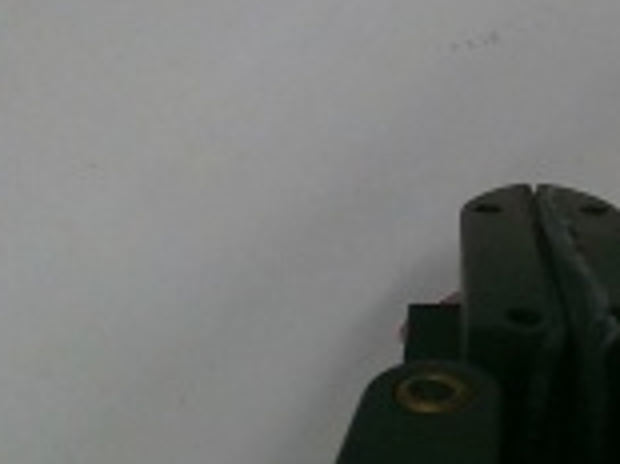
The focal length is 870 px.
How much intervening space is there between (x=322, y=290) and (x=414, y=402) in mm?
51

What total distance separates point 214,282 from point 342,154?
0.03 metres

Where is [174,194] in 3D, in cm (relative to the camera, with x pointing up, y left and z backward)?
(0.6, 2.0, -13.7)

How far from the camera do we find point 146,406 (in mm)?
123

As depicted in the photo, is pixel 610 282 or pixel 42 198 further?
pixel 42 198

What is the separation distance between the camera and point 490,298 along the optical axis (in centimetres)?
8.6

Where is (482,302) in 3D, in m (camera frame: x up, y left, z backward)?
(-0.007, -0.017, -0.085)

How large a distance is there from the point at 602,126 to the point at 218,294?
2.39 inches

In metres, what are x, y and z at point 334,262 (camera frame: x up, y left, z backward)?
(-0.004, -0.004, -0.125)

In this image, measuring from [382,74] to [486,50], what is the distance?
1.7 centimetres

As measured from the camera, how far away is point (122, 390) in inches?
4.93

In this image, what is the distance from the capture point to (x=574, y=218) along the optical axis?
0.10m

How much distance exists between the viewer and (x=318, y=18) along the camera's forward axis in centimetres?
14.4

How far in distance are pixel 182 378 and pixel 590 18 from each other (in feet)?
0.27

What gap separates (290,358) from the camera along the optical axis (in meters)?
0.12

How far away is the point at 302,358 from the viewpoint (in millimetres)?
120

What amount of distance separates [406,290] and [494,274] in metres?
0.03

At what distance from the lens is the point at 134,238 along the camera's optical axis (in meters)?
0.14

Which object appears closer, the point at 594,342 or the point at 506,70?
the point at 594,342

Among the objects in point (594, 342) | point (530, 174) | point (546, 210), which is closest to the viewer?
point (594, 342)

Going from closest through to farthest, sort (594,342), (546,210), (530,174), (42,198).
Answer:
(594,342) → (546,210) → (530,174) → (42,198)

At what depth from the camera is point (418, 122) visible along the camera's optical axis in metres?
0.13
